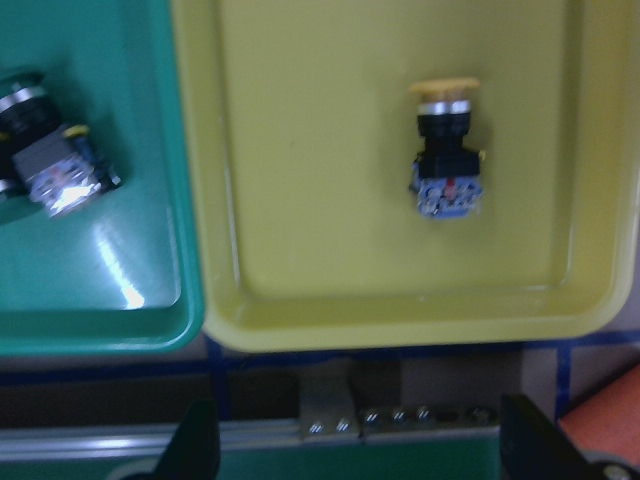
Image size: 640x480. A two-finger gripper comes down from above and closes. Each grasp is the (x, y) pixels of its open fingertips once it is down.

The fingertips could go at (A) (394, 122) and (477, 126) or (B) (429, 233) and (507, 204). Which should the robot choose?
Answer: A

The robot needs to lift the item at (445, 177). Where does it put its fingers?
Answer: [[390, 154], [485, 145]]

